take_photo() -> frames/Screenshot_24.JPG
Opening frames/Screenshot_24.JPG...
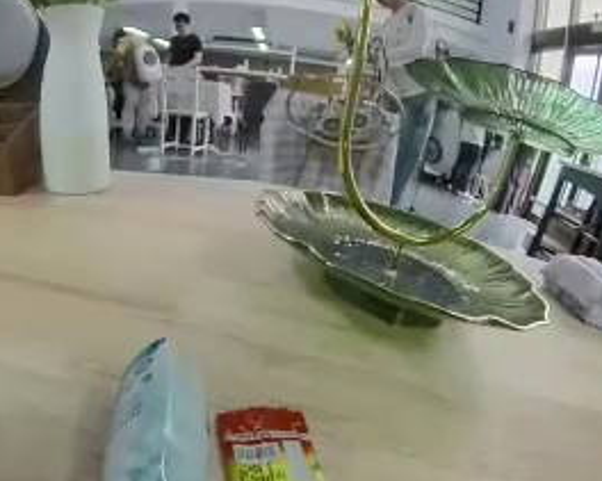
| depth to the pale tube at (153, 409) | 0.095 m |
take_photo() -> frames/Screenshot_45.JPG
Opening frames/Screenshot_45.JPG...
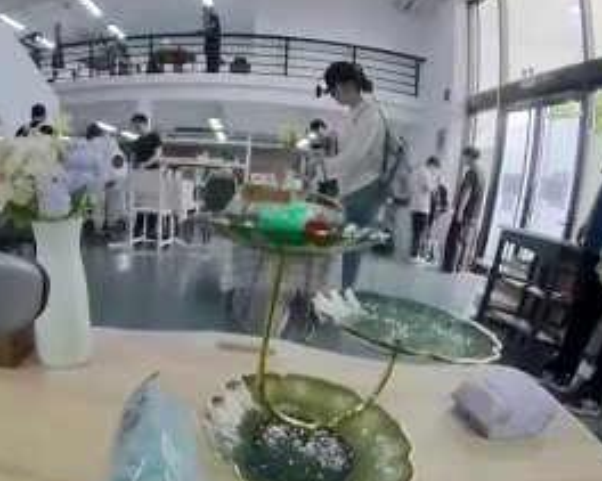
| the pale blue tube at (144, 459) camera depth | 0.088 m |
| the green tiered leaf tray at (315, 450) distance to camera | 0.374 m |
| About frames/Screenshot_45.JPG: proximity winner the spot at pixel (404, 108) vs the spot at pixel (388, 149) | The spot at pixel (388, 149) |
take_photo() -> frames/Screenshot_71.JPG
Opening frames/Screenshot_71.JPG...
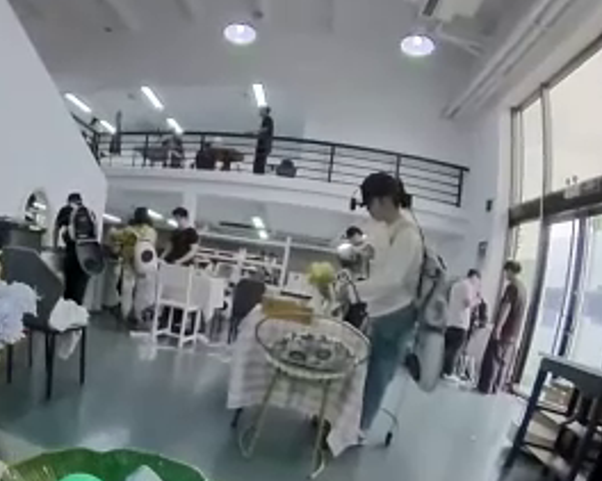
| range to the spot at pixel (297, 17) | 5.424 m |
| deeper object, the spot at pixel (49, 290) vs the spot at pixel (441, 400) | The spot at pixel (441, 400) |
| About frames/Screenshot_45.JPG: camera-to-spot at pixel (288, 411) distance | 0.443 m |
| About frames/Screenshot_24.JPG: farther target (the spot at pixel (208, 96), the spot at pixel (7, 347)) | The spot at pixel (208, 96) |
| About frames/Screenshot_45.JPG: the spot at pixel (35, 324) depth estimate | 0.413 m |
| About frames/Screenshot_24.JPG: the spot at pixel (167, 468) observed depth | 0.082 m |
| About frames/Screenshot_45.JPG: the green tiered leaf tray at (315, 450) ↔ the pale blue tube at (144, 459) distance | 0.341 m |
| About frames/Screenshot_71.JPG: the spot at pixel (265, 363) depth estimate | 1.756 m |
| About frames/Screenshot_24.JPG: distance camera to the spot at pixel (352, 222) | 0.401 m |
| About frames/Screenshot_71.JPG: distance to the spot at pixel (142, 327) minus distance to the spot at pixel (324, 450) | 1.741 m |
